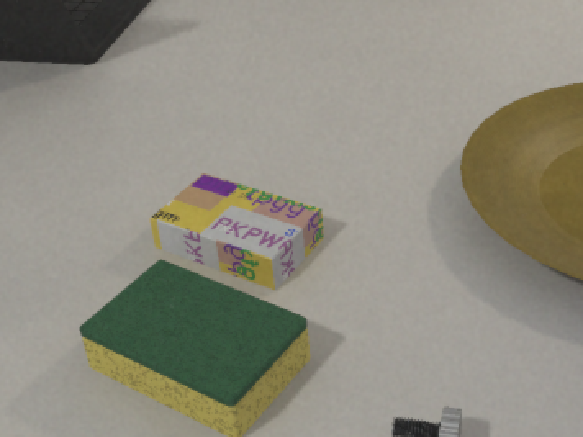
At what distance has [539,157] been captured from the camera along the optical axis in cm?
62.7

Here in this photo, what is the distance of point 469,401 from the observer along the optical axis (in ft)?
1.547

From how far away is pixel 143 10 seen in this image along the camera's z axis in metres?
0.886

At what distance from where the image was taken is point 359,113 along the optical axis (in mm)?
704

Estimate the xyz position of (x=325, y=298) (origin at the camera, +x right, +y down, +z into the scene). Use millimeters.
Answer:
(19, 45, 541)

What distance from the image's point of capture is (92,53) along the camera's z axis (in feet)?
2.599

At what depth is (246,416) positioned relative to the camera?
461mm

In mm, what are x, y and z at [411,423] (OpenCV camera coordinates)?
(56, 94, 443)

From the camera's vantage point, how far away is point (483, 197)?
1.890 ft

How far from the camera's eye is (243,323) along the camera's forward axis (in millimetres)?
487

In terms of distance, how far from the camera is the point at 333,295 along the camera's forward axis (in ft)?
1.782
